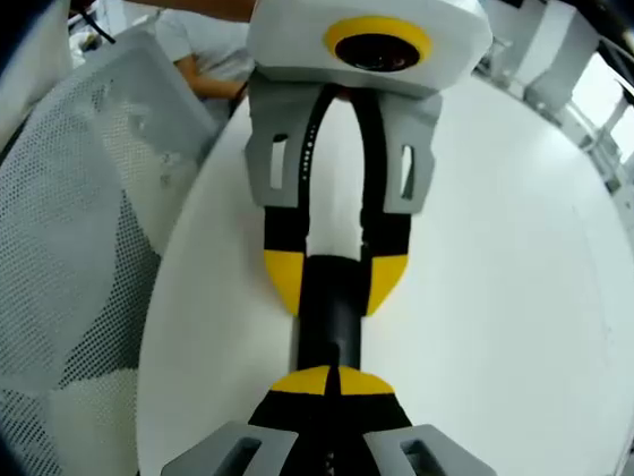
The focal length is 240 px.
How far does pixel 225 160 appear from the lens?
20.8 centimetres

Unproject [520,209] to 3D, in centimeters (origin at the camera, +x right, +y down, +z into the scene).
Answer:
(24.6, -3.9, 21.3)

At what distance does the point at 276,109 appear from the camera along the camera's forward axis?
9.6 cm

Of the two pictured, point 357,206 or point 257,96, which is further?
point 357,206

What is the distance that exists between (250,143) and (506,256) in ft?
0.770

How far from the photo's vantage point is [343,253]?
0.556 feet

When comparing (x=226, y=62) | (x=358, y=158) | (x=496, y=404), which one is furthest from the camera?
(x=226, y=62)

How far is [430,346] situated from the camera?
140 mm

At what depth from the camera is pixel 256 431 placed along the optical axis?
0.048 m

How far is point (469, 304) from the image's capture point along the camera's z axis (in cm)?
15.5

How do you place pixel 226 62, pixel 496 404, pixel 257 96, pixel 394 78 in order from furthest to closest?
pixel 226 62 > pixel 496 404 > pixel 257 96 > pixel 394 78

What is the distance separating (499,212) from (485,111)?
284mm

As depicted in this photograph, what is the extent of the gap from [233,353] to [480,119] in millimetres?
472

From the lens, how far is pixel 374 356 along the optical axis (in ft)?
0.448

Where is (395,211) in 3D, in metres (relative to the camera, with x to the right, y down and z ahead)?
(0.039, -0.014, 0.115)

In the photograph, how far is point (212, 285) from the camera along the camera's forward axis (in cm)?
15.2

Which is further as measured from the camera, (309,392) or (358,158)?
(358,158)

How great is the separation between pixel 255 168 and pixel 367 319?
114mm

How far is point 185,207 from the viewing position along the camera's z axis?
18.0cm

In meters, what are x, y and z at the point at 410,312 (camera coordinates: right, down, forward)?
(0.065, 0.051, 0.152)

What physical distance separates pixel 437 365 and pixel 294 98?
0.181 meters

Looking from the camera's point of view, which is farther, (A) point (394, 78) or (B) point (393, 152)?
(B) point (393, 152)

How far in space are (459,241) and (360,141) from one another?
139mm
